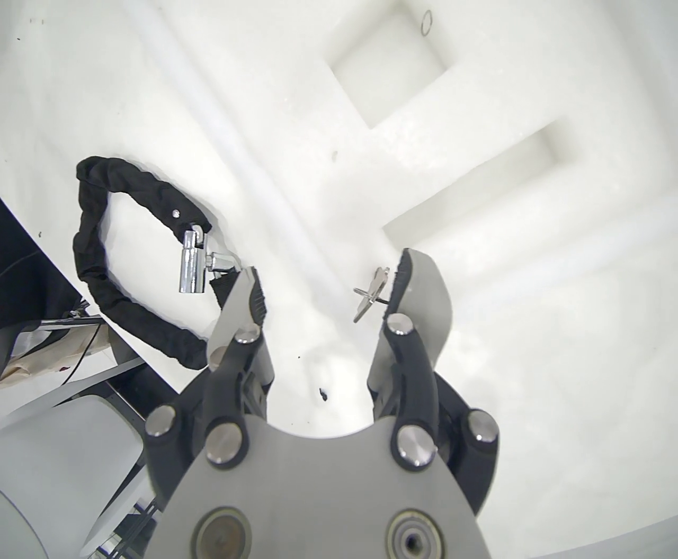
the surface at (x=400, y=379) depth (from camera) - 7 cm
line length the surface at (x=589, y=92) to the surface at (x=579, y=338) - 16 cm
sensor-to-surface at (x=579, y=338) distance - 17 cm
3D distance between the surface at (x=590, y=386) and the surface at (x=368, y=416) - 19 cm
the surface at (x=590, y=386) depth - 18 cm
